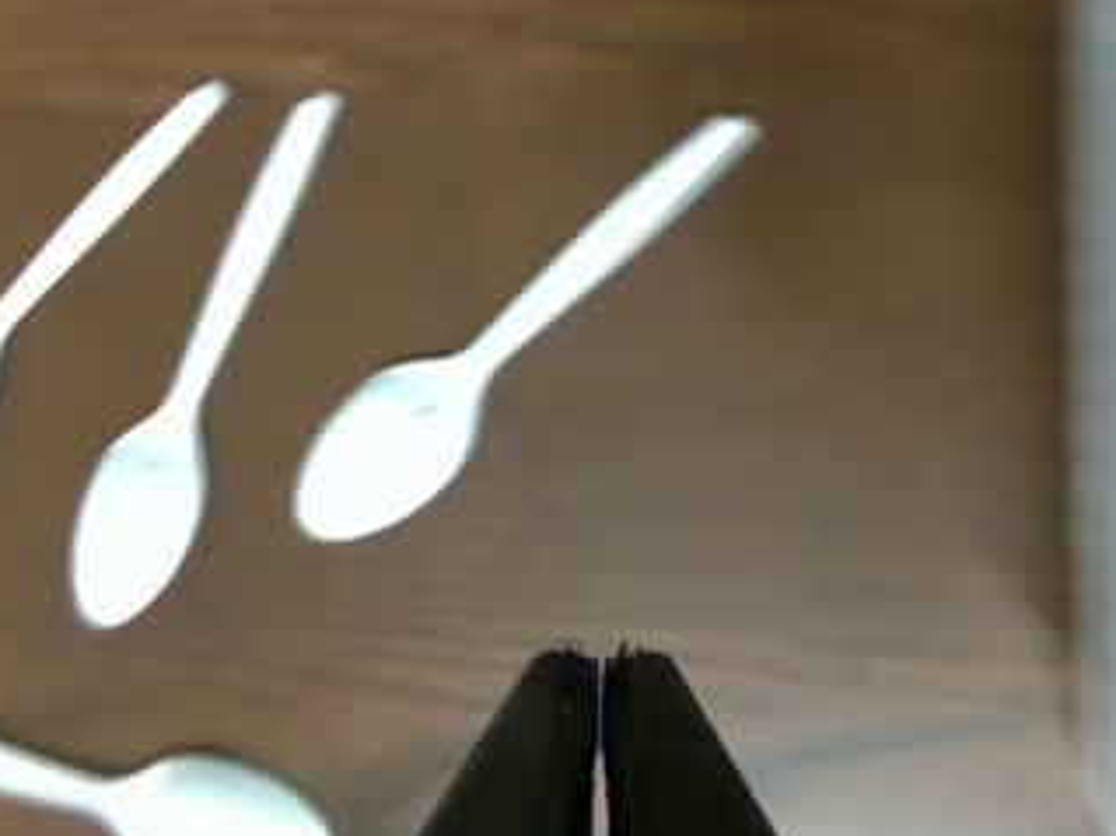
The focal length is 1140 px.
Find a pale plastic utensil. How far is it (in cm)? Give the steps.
Pixel: (145, 498)
Endpoints: (87, 619), (331, 131)
Span in pixels = sqrt((331 - 87)^2 + (619 - 131)^2) = 546 px
Physical span ≈ 16.2 cm
Distance = focal length * physical span / span in pixels = 1140 * 16.2 / 546 = 33.8 cm
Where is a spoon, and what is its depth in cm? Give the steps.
Pixel: (393, 442)
Endpoints: (306, 533), (721, 117)
Span in pixels = sqrt((721 - 306)^2 + (533 - 117)^2) = 588 px
Physical span ≈ 16.8 cm
Distance = focal length * physical span / span in pixels = 1140 * 16.8 / 588 = 32.6 cm
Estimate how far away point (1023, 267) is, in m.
0.303
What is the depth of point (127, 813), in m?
0.326
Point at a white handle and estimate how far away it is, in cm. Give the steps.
Pixel: (659, 197)
Endpoints: (474, 360), (743, 121)
Span in pixels = sqrt((743 - 474)^2 + (360 - 121)^2) = 360 px
Physical span ≈ 10.2 cm
Distance = focal length * physical span / span in pixels = 1140 * 10.2 / 360 = 32.3 cm
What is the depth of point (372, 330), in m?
0.331
